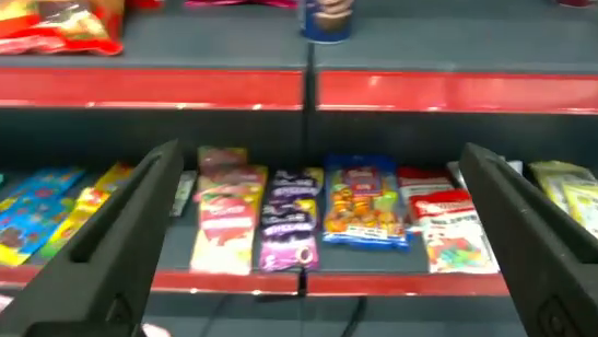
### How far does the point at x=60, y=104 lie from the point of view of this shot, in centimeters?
39.6cm

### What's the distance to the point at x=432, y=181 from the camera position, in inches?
31.1in

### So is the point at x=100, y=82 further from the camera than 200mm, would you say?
yes

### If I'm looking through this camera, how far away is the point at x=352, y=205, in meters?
0.726m

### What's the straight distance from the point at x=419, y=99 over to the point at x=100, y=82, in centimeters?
34.1cm

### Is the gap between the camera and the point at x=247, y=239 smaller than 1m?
yes

